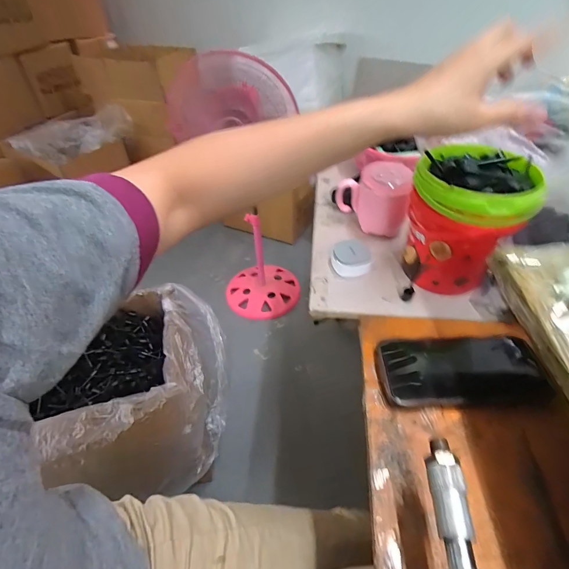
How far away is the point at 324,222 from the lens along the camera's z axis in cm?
57.7

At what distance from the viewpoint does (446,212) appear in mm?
365

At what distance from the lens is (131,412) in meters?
0.603

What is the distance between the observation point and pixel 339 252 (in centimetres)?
48.4

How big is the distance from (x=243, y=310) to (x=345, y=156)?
1.103m

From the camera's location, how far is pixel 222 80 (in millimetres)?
830

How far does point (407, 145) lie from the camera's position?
59.2cm

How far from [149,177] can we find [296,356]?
1.037 metres

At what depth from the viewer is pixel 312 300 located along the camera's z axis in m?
0.451

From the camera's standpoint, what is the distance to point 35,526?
0.182 metres

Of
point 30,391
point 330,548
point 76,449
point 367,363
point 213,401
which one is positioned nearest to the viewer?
point 30,391

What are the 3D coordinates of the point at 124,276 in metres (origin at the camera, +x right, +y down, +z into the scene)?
(-0.104, -0.006, 0.228)

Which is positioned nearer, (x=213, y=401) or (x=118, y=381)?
(x=118, y=381)

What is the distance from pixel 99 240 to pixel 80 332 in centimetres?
5.9

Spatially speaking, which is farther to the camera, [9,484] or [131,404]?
[131,404]

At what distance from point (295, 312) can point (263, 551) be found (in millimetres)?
936

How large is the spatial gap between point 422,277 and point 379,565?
0.307m

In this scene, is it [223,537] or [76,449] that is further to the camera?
[76,449]

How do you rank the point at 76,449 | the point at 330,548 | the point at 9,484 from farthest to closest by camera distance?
the point at 76,449
the point at 330,548
the point at 9,484

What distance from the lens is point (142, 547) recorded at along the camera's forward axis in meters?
0.357

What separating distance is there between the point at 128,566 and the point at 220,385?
1.841 ft

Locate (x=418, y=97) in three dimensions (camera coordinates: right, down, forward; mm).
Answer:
(108, -151, 270)

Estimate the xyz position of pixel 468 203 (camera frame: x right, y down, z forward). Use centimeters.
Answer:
(19.0, -8.3, 34.6)
